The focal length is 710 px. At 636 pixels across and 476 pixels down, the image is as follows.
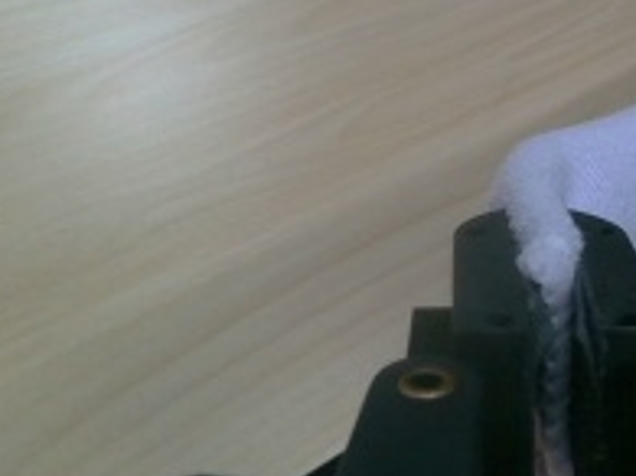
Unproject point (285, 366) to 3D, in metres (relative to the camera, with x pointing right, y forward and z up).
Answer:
(-0.009, 0.224, -0.039)

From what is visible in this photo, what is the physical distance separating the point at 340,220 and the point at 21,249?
0.10 metres

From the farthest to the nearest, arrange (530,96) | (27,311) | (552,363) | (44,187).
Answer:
(530,96), (44,187), (27,311), (552,363)

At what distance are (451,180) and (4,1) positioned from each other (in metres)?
0.21

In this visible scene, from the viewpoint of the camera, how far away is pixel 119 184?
268 millimetres

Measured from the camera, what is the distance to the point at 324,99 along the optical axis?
30.1 centimetres

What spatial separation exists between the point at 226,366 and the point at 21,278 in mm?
71

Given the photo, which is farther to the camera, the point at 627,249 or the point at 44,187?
the point at 44,187

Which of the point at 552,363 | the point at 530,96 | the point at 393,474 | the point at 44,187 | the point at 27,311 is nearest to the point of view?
the point at 393,474

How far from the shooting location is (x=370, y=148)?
0.28m

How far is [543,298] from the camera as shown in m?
0.09

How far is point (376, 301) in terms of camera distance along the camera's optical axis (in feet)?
0.78

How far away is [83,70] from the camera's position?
0.31 m

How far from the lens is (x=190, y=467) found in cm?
20.4

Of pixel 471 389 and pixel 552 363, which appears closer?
pixel 471 389

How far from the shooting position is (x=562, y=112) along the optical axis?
0.997 ft

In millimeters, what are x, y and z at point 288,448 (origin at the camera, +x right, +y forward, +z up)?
(-7, 208, -60)

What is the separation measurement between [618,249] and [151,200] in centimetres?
19.9

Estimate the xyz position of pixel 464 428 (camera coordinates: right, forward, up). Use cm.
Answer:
(1.4, 6.4, -1.8)

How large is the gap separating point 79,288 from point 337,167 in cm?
9.8

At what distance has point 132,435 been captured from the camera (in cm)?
21.1

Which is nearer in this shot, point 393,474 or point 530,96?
point 393,474

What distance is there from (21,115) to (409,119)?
146mm
